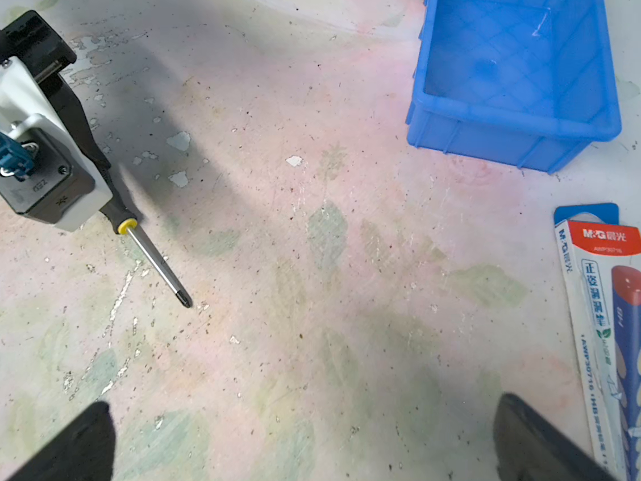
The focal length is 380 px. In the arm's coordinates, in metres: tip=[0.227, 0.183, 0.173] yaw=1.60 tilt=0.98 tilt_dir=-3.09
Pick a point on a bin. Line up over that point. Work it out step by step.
Bin: pixel (509, 141)
Where the gripper would land: (299, 419)
Gap right in the image ≈ 0.155 m
Gap up in the image ≈ 0.169 m
Image right, in the arm's axes = (cos(yaw), sin(yaw)) = (cos(1.60), sin(1.60)) = (-0.029, 1.000)
Image up, in the arm's axes = (-sin(yaw), cos(yaw)) = (-1.000, -0.029)
Move = gap right × image right + gap up × image up = 0.155 × (-0.029, 1.000) + 0.169 × (-1.000, -0.029) = (-0.173, 0.150) m
Goal = tip + move = (0.227, 0.183) + (-0.173, 0.150) = (0.054, 0.333) m
Length of the move = √((-0.173)² + 0.150²) = 0.229 m
Lined up already (within 0.02 m)? 0.229 ≥ 0.02, so no
